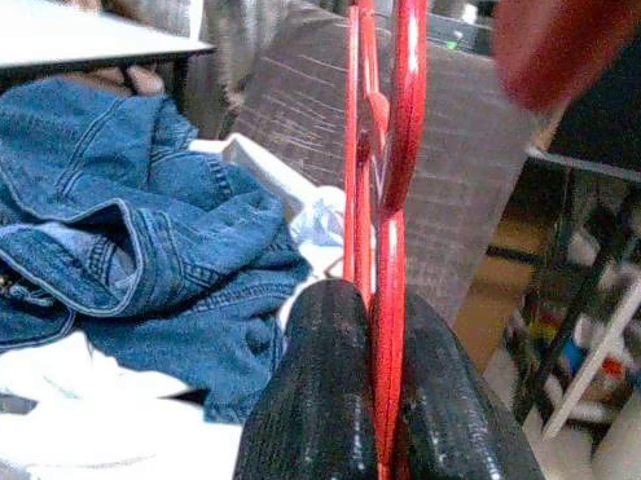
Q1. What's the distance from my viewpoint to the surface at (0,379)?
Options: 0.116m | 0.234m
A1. 0.234m

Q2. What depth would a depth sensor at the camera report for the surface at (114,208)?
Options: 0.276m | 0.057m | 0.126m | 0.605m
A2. 0.276m

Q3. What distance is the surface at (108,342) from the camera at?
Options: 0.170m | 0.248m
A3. 0.248m

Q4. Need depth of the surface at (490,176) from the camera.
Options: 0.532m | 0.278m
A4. 0.532m

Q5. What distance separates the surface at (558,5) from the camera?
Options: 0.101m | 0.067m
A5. 0.067m

